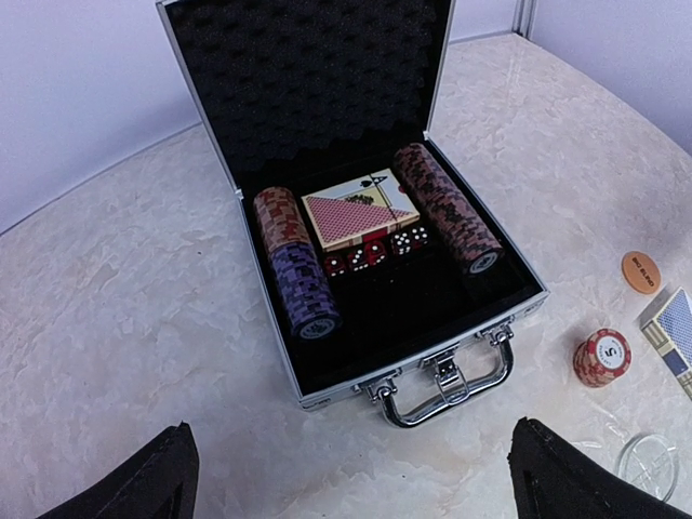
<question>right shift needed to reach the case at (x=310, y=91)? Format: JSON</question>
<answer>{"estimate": false}</answer>
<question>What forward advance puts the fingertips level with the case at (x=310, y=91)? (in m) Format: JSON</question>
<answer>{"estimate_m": 0.26}</answer>
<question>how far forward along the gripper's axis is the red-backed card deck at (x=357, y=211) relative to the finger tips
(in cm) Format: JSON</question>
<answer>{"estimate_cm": 26}</answer>
